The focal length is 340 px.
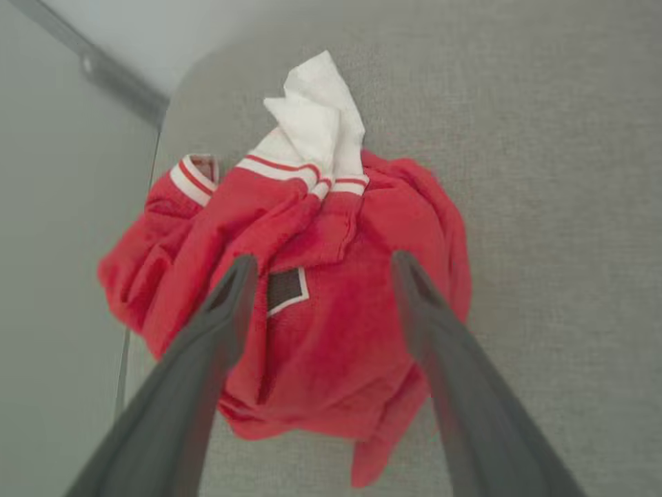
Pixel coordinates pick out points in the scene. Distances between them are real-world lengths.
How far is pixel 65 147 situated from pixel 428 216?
50.5 centimetres

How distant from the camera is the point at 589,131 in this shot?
207 millimetres

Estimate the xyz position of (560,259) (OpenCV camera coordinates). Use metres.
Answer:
(0.131, 0.007, 0.186)

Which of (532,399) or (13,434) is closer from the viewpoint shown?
(532,399)

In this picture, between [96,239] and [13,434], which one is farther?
[96,239]

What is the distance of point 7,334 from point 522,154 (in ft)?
1.809

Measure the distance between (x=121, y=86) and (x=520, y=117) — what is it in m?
0.582

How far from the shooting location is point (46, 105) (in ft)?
1.396

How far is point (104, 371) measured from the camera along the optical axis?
1.634ft

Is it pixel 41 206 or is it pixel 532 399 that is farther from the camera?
pixel 41 206

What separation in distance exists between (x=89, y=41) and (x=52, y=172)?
7.73 inches

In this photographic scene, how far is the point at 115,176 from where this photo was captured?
0.523 m

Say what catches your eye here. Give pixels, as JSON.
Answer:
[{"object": "white sleeve", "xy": [315, 117]}]

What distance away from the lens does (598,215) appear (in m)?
0.187

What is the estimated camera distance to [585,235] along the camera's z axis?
0.610 ft

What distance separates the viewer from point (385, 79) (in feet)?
0.893

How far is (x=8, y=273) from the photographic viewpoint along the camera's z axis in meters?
0.386

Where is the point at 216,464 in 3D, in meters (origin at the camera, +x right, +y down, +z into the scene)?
(-0.074, 0.140, 0.221)
